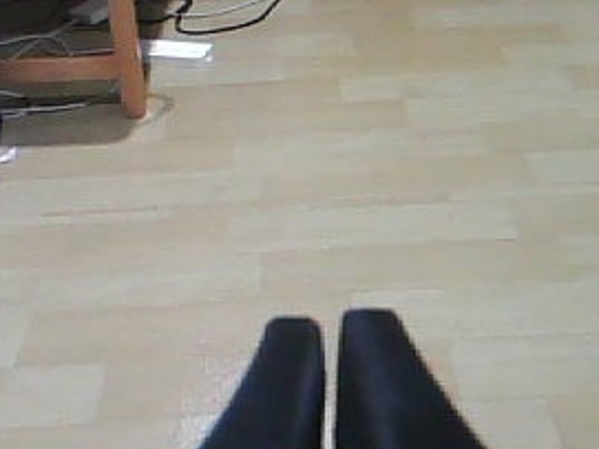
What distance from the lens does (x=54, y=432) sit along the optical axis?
146.0 cm

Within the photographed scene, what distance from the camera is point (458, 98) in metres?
2.207

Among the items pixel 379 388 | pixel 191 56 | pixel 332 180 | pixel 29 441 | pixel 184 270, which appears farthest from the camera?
pixel 191 56

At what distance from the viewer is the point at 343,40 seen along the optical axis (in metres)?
2.488

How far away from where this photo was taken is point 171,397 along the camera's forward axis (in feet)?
4.927

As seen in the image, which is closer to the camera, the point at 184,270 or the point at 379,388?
the point at 379,388

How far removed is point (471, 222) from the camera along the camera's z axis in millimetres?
1814

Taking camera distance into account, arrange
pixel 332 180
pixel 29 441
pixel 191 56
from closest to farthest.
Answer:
pixel 29 441 < pixel 332 180 < pixel 191 56

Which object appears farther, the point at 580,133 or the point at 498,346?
the point at 580,133

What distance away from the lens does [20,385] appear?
1537 millimetres

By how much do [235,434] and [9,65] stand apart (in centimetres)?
216.7

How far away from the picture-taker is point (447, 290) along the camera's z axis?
1662 mm

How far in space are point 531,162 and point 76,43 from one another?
1.135m

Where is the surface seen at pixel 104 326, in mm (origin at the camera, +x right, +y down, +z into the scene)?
(-284, 148, 1640)

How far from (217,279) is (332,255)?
0.188 m

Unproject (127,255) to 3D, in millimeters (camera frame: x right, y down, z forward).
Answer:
(-278, 49, 1793)

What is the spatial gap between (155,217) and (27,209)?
23.5 cm

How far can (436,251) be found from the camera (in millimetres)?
1750

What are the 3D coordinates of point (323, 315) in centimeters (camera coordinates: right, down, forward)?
(3.6, 13.3, 163.1)

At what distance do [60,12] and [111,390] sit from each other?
1.444 meters

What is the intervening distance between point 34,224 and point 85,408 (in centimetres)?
49.3

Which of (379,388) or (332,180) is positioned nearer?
(379,388)

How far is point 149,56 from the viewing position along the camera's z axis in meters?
2.455
